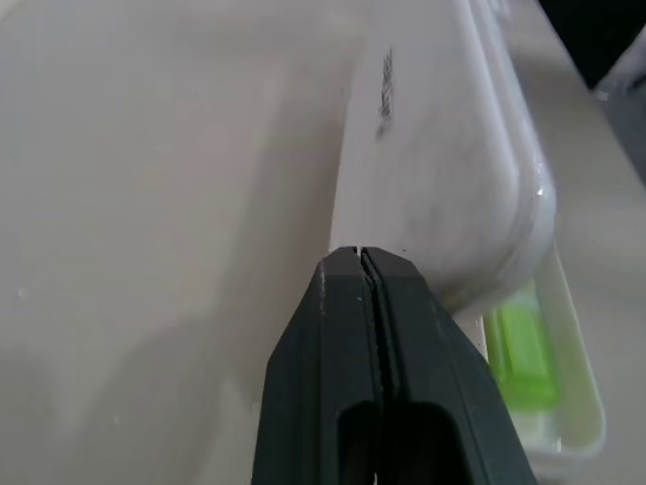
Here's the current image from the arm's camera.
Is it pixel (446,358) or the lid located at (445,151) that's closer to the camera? Pixel (446,358)
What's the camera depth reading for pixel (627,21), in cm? Approx. 85.3cm
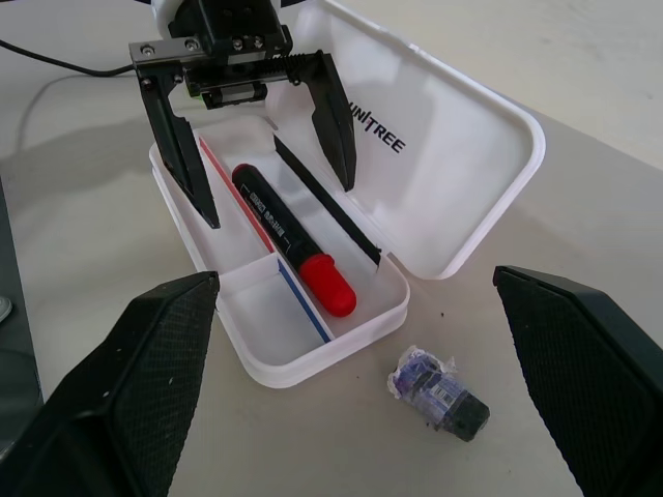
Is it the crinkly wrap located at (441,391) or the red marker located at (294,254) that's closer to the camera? The crinkly wrap
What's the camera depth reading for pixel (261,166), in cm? Approx. 28.9cm
